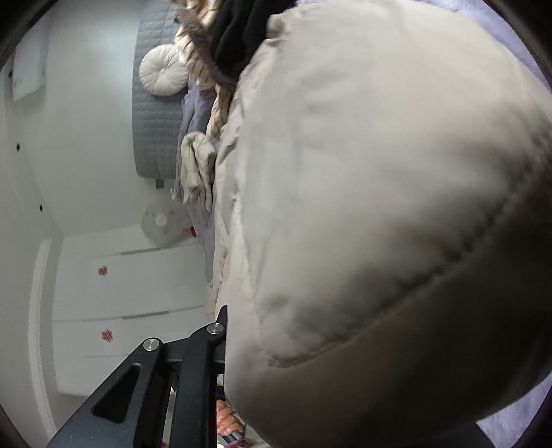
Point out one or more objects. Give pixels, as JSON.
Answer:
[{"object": "coat", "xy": [380, 207]}]

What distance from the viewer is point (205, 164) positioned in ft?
2.404

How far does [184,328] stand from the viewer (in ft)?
5.396

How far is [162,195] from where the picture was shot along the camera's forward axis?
6.266 feet

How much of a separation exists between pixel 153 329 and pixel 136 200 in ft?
4.170

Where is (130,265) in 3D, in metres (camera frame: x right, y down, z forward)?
(-1.454, 0.347, 1.794)

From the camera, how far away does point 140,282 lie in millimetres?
1736

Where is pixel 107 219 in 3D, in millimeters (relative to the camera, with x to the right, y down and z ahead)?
(-1793, -133, 1787)

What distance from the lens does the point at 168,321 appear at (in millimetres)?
1629

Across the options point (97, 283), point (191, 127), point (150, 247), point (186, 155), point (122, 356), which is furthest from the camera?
point (150, 247)

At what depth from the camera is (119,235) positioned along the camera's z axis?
6.309 ft

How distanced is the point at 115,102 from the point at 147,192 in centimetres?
99.0

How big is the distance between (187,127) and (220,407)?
1269mm

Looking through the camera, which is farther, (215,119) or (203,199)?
(203,199)

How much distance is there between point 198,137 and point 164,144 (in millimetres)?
873

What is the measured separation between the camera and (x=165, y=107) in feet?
3.746

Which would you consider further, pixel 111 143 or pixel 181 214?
pixel 181 214

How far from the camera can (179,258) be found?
204.7 cm
